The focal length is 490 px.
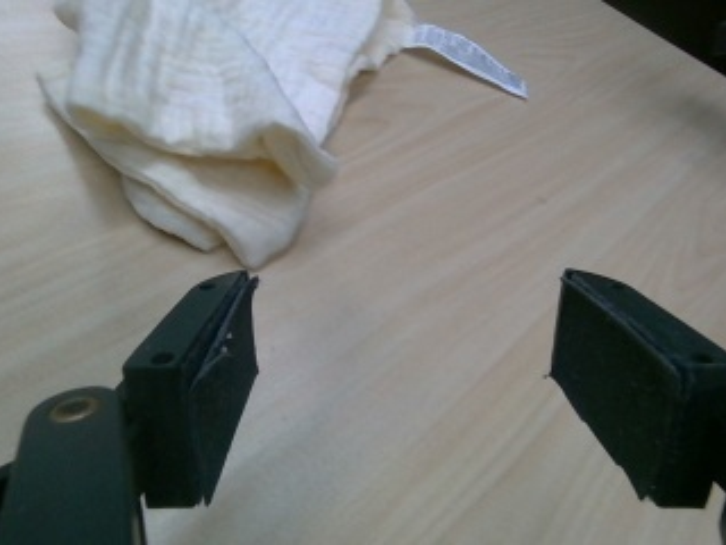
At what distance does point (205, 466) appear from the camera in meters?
0.07

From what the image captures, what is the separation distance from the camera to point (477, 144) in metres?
0.28

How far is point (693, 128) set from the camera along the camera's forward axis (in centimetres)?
39.1

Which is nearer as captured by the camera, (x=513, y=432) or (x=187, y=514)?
(x=187, y=514)

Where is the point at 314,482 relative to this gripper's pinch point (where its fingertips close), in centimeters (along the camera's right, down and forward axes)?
(-2.2, 5.4, 3.1)

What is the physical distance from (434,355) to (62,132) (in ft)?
0.57

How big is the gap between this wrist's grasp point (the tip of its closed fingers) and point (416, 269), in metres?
0.10

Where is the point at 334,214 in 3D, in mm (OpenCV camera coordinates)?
(-12, -25, 215)

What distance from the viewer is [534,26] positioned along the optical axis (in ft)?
1.42

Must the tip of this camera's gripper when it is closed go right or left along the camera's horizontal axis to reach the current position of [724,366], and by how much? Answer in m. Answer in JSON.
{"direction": "right", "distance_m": 0.040}

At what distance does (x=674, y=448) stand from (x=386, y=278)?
139mm

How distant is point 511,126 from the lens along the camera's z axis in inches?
12.21

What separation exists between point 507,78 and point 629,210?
128mm

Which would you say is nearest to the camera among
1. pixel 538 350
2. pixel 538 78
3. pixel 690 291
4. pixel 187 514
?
pixel 187 514

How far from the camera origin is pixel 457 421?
0.17m

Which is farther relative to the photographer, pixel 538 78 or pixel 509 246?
pixel 538 78

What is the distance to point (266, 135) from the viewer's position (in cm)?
17.1

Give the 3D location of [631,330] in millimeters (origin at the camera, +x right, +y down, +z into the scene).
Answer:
(42, 9, 77)

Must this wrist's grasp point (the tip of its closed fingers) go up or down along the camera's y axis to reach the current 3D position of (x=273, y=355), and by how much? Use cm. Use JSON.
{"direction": "down", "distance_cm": 2.0}

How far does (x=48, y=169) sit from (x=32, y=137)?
2.0 cm

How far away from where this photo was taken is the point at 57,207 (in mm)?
177

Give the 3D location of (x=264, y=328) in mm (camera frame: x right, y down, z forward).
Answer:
(-34, 19, 171)

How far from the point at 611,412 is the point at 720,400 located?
0.060ft

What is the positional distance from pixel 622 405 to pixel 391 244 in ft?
0.47

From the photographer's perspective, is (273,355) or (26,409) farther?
(273,355)

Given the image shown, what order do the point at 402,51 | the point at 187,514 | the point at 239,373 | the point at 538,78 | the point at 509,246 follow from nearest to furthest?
the point at 239,373 → the point at 187,514 → the point at 509,246 → the point at 402,51 → the point at 538,78

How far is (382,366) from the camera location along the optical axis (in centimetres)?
17.5
